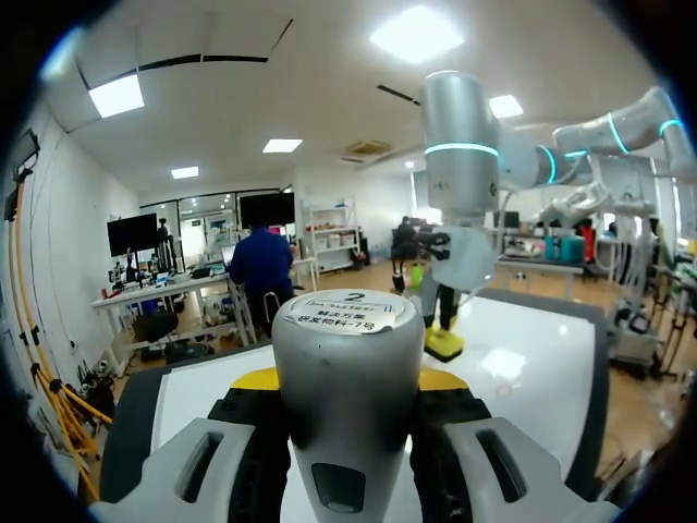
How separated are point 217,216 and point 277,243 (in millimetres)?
4654

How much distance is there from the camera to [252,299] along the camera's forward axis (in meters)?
1.556

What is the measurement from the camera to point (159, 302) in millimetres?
2737

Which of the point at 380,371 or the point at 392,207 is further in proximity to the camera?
the point at 392,207

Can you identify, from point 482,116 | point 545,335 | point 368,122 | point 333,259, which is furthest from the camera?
point 333,259

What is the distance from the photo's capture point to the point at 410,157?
15.312ft

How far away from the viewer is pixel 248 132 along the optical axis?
2736 millimetres

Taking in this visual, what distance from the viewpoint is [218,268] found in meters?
1.861

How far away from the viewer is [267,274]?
58.97 inches

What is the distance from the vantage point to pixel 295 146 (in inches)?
142.67

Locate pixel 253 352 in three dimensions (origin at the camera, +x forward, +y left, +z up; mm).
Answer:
(471, 233, -190)

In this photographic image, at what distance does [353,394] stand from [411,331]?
28mm

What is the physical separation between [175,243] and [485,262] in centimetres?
624.6

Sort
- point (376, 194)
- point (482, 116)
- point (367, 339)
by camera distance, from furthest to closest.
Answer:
point (376, 194) → point (482, 116) → point (367, 339)

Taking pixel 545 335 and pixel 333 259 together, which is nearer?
pixel 545 335

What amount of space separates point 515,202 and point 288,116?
15.149 ft

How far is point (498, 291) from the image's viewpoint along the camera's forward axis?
2.325 feet

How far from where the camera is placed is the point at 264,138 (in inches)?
122.32

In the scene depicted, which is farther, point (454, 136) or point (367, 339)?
point (454, 136)

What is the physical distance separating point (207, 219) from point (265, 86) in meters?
4.204

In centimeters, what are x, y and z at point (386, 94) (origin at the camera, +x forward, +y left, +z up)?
(216.2, -38.0, 210.7)

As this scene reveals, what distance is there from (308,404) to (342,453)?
0.027 m

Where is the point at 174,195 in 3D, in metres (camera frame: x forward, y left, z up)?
(4.268, 4.501, 1.865)
